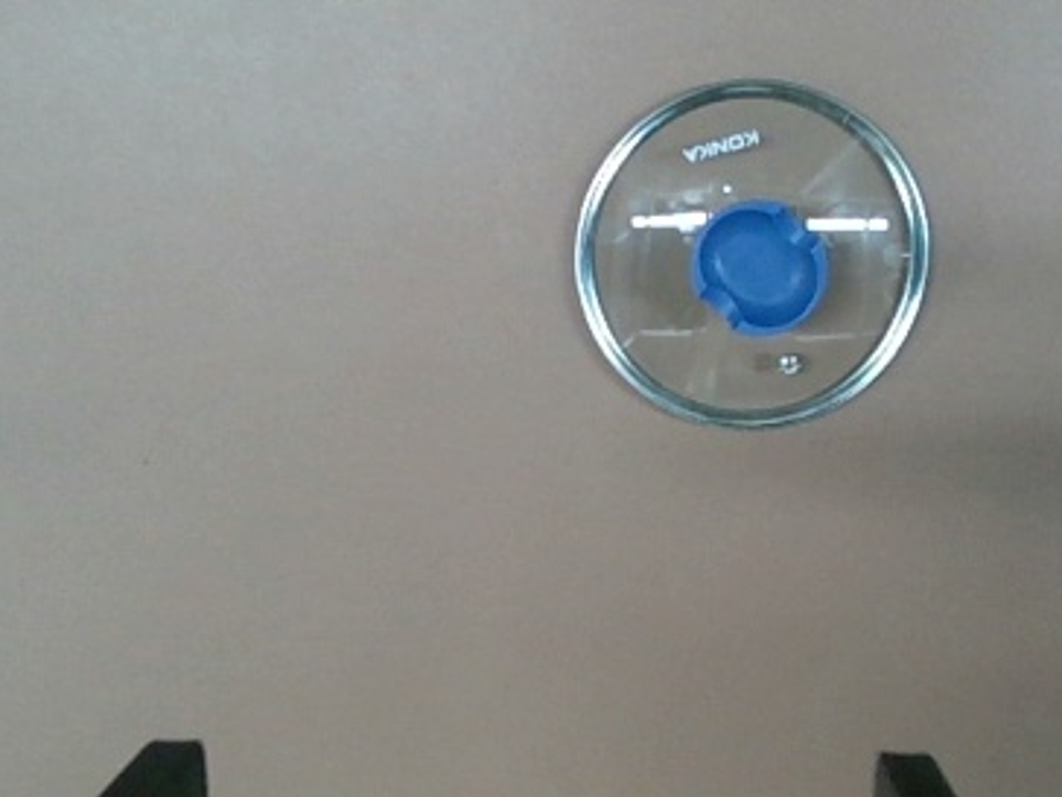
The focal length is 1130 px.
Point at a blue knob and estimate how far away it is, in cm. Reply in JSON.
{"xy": [762, 267], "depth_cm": 50.7}
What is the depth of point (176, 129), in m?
0.559
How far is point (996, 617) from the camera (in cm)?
60.3
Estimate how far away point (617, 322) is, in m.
0.574
